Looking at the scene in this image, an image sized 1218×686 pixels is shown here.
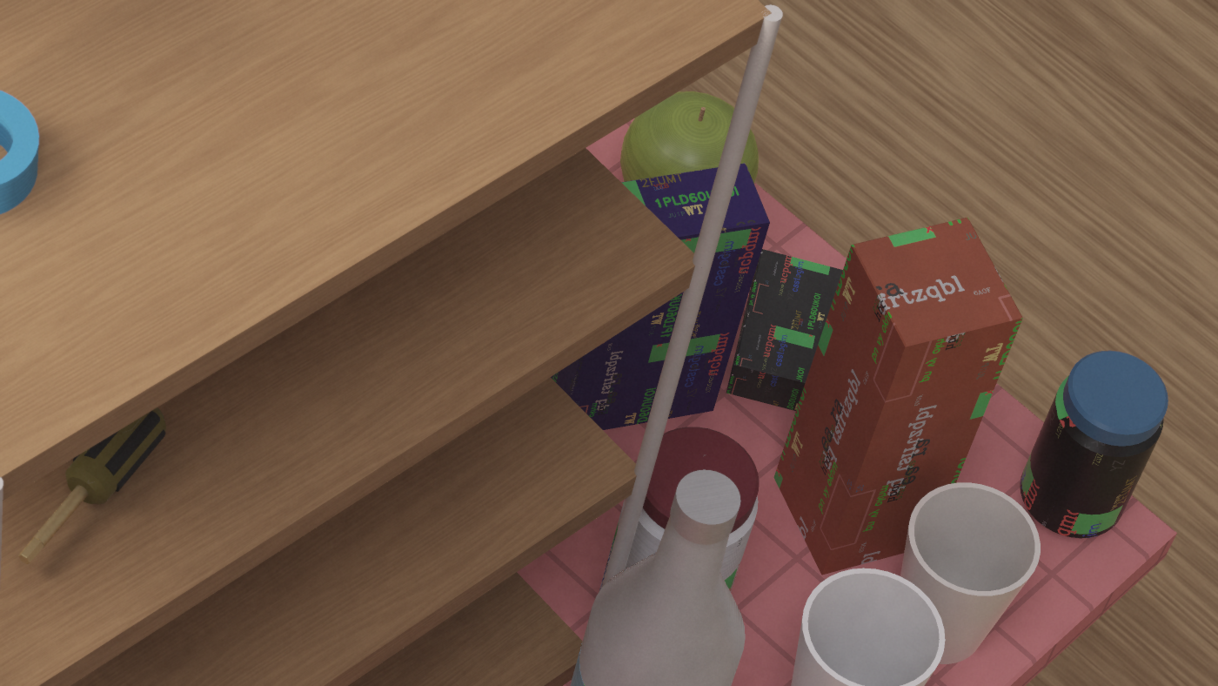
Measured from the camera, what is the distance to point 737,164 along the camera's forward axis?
1.60m

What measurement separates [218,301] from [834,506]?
645 mm

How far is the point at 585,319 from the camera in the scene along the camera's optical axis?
163.5 centimetres

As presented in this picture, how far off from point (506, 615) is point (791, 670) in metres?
0.16

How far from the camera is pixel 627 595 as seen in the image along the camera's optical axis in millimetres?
1725

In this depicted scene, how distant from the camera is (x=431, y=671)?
1.92m

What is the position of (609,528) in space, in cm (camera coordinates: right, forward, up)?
(0.0, 200.8, -10.3)

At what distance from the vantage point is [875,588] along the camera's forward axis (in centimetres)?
189.4

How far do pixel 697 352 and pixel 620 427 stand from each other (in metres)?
0.07

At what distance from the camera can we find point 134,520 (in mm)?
1537

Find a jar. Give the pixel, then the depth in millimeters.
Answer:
(1094, 444), 1979 millimeters

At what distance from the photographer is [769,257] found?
82.70 inches

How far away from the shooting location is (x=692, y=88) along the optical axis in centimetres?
316.4

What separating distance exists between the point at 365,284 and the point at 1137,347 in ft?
5.07

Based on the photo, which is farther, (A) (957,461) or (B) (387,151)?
(A) (957,461)

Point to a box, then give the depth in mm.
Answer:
[894,389], 1870 mm

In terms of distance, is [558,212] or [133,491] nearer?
[133,491]

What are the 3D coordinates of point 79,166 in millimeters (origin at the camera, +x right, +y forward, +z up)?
(-207, 1424, 69)

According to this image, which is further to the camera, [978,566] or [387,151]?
[978,566]
